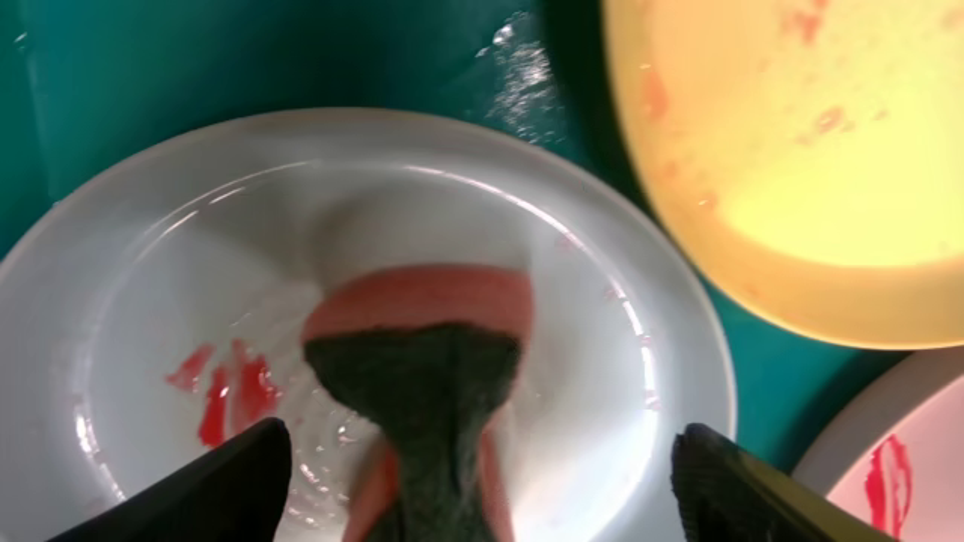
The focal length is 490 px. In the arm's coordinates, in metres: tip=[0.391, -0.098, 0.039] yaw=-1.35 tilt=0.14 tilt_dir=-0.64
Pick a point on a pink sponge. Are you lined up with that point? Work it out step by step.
Pink sponge: at (430, 375)
Going straight down, the gripper lands at: (474, 412)
Error right in the image ≈ -0.009 m
Error up in the image ≈ 0.010 m
Image right, in the arm's axes = (cos(yaw), sin(yaw)) = (cos(-1.35), sin(-1.35)) = (0.219, -0.976)
Image up, in the arm's axes = (-sin(yaw), cos(yaw)) = (0.976, 0.219)
Move = error right · image right + error up · image up = -0.009 · (0.219, -0.976) + 0.010 · (0.976, 0.219) = (0.008, 0.011) m
Target = tip + move = (0.391, -0.098) + (0.008, 0.011) = (0.399, -0.087) m
Length of the move = √(0.008² + 0.011²) = 0.014 m
Lined up (within 0.02 m)? 0.014 < 0.02, so yes
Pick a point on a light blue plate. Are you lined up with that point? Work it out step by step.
Light blue plate: at (633, 375)
Going straight down, the gripper lands at: (474, 412)
Error right in the image ≈ 0.049 m
Error up in the image ≈ -0.013 m (measured parallel to the ground, though from here the point appears above the landing spot)
Image right, in the arm's axes = (cos(yaw), sin(yaw)) = (cos(-1.35), sin(-1.35)) = (0.219, -0.976)
Image up, in the arm's axes = (-sin(yaw), cos(yaw)) = (0.976, 0.219)
Move = error right · image right + error up · image up = 0.049 · (0.219, -0.976) + (-0.013) · (0.976, 0.219) = (-0.002, -0.051) m
Target = tip + move = (0.391, -0.098) + (-0.002, -0.051) = (0.389, -0.149) m
Length of the move = √((-0.002)² + (-0.051)²) = 0.051 m
Lined up (within 0.02 m)? 0.051 ≥ 0.02, so no
